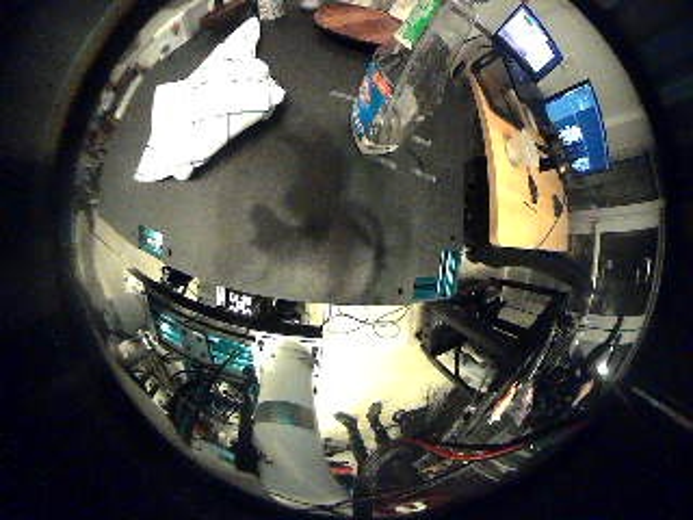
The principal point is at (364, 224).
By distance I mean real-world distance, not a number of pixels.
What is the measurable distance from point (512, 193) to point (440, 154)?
0.309 meters

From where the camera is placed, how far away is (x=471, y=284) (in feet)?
4.225

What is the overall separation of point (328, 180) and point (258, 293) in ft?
0.585

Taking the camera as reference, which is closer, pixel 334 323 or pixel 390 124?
pixel 390 124

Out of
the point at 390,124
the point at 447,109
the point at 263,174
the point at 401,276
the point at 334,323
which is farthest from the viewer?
the point at 334,323

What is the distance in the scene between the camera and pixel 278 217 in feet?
0.629

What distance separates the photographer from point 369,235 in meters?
0.225

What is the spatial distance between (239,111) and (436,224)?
1.082 ft

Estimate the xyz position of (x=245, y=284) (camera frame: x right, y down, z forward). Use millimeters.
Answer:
(-164, 85, 171)

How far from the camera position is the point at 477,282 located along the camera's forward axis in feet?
4.239

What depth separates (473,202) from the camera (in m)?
0.772

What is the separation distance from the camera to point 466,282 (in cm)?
129.5

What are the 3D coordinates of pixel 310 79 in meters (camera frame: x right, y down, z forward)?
(-0.103, -0.242, 0.211)

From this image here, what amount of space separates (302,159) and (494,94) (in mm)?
717

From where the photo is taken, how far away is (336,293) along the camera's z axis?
206 mm

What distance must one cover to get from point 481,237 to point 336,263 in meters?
0.747

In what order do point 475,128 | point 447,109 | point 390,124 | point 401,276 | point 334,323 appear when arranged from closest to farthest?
point 390,124
point 401,276
point 447,109
point 475,128
point 334,323

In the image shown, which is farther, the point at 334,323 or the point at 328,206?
the point at 334,323

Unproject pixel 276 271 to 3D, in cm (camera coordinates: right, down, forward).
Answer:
(-12.2, 6.6, 18.5)

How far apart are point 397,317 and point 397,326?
0.231 ft

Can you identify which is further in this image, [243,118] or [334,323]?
[334,323]

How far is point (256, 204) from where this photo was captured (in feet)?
0.603

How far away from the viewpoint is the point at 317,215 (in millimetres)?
207
